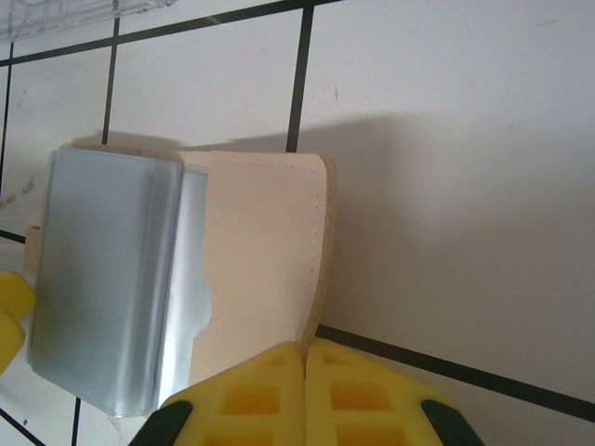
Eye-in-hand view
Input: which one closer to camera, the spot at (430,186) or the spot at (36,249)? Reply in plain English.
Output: The spot at (430,186) sits closer.
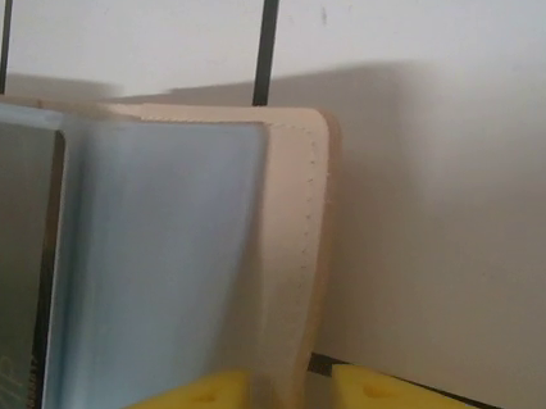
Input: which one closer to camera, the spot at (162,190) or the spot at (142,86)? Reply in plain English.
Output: The spot at (162,190) sits closer.
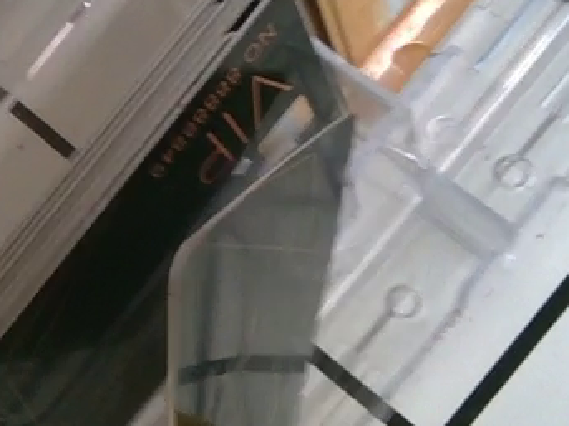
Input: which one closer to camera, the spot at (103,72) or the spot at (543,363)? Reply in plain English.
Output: The spot at (543,363) sits closer.
